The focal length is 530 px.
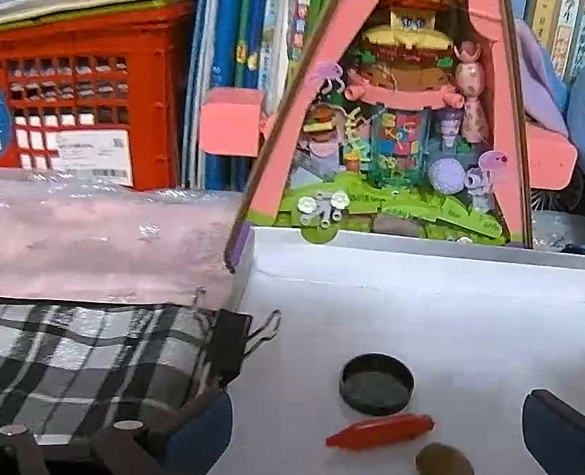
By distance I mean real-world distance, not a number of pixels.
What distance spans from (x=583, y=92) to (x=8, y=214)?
384 millimetres

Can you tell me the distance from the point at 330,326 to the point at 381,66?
135 mm

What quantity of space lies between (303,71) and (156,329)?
141 mm

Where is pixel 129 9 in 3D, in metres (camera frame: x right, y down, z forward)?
(-0.106, -0.142, 0.303)

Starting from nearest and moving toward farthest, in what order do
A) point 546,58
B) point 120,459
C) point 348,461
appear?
point 120,459 < point 348,461 < point 546,58

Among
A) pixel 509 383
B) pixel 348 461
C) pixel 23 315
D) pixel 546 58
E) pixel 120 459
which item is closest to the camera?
pixel 120 459

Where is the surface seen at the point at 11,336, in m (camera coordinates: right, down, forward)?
(-0.147, 0.048, 0.244)

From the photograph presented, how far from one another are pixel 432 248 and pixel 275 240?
0.085 metres

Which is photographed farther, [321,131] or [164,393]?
[321,131]

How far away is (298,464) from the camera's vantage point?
0.192m

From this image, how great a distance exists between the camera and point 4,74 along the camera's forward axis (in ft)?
1.127

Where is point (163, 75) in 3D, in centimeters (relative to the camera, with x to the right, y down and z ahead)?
(-8.7, -10.6, 33.4)

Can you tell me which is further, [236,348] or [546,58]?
[546,58]

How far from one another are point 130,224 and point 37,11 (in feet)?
0.510

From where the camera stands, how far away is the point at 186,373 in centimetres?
22.7

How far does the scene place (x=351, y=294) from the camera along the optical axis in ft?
0.912

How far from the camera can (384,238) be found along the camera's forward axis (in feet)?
0.939

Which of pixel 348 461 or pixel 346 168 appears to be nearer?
pixel 348 461

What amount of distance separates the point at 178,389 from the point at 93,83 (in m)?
0.230

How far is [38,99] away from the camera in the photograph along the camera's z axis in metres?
0.353

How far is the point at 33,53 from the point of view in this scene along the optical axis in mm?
330

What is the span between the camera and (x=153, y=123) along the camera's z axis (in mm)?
353

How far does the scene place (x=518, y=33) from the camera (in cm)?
29.8
